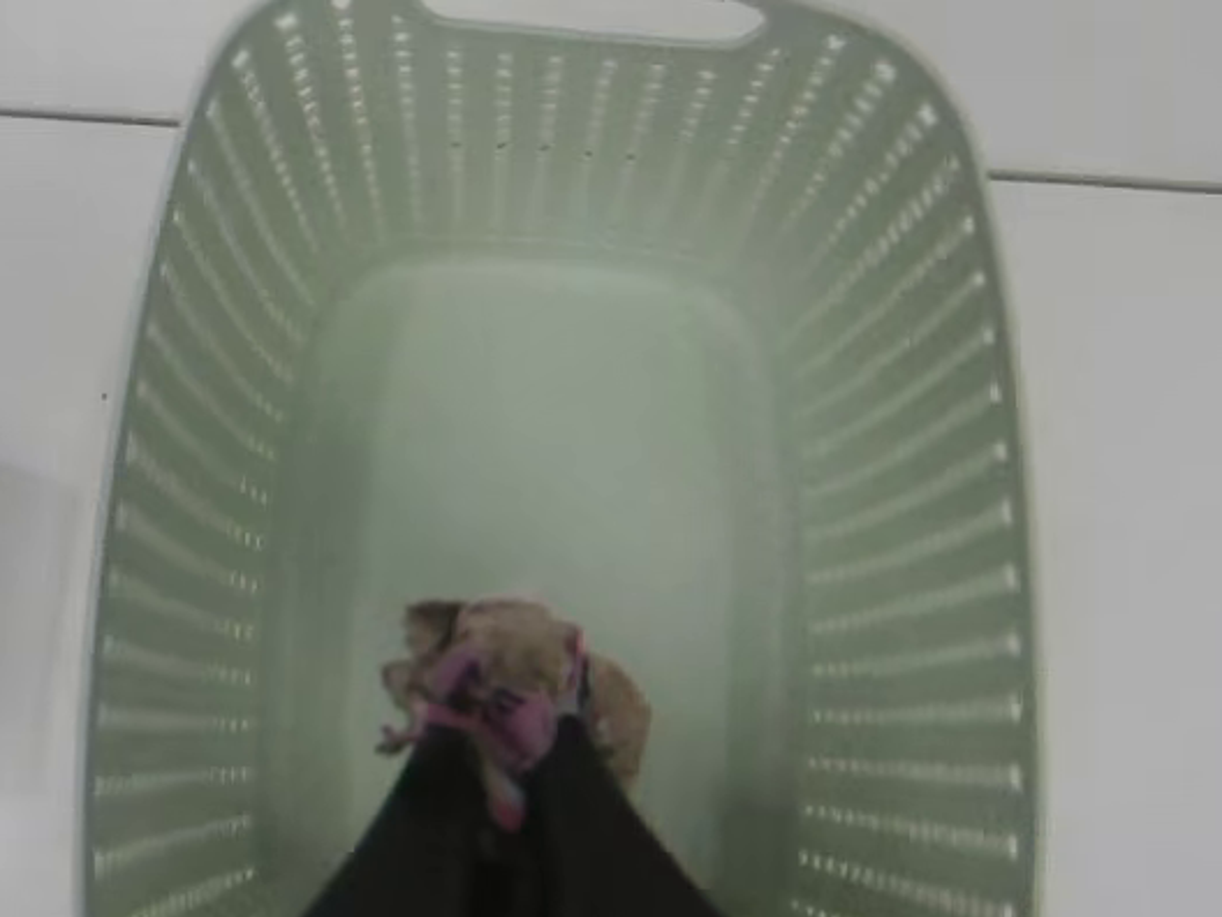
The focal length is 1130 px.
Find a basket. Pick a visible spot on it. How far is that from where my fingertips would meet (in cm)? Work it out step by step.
Where the fingertips would meet: pixel (496, 749), depth ≈ 12.1 cm
Basket: pixel (619, 325), depth ≈ 30.0 cm
Ahead = object depth - fingertip depth = 30.0 - 12.1 = 17.9 cm
Right of the fingertips ≈ 3.1 cm
Down from the fingertips ≈ -7.4 cm
Total distance = √(ahead² + right² + down²) = √(17.9² + 3.1² + (-7.4)²) = 19.6 cm
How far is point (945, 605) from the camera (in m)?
0.22
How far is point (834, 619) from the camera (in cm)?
26.5
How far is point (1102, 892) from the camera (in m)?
0.27
